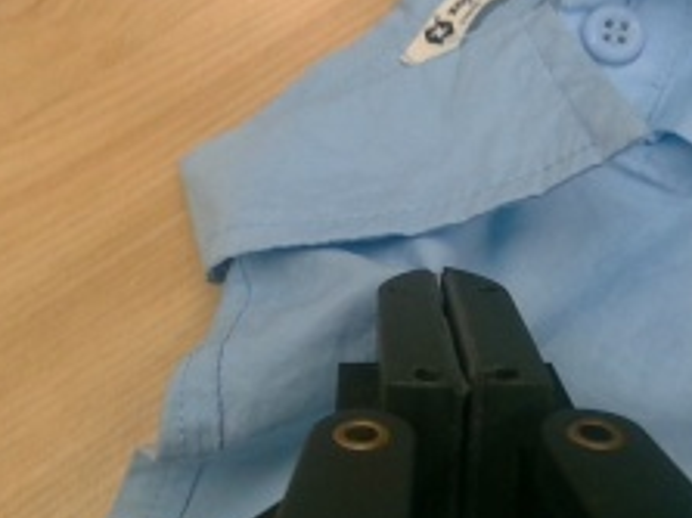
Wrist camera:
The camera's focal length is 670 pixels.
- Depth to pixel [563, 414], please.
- approx. 7.2 centimeters
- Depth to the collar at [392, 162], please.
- approx. 13.7 centimeters
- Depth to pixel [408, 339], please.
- approx. 8.4 centimeters
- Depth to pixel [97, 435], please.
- approx. 13.0 centimeters
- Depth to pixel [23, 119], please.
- approx. 16.9 centimeters
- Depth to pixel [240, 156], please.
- approx. 14.3 centimeters
